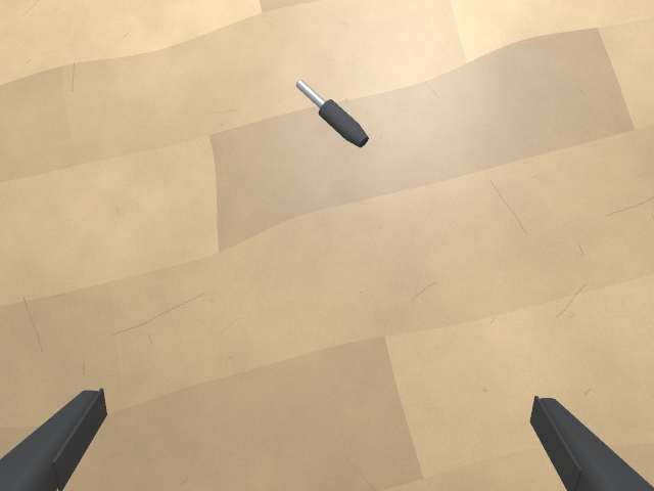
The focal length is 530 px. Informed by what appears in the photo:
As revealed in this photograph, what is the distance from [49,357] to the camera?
8.76 inches

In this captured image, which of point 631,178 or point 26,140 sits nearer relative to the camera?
point 631,178

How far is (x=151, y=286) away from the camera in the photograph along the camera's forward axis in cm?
22.4

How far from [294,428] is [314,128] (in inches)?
4.94

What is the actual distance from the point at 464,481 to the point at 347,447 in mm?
43

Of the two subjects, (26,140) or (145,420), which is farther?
(26,140)

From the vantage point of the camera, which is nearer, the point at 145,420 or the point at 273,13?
the point at 145,420

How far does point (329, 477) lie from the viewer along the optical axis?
196 millimetres

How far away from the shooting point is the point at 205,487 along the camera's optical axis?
0.201 meters

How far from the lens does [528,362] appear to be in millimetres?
197

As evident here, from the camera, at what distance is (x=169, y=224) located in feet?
0.756

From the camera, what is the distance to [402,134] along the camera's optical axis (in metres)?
0.227

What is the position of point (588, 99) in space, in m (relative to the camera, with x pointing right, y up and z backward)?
(0.109, 0.061, -0.219)

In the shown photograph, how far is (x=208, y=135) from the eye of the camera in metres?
0.239

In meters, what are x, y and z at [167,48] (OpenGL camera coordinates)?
(-0.077, 0.095, -0.254)

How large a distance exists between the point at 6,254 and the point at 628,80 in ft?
0.918

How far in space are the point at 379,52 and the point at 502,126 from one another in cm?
6.4

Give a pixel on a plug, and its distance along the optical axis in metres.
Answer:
[336,117], 0.223 metres
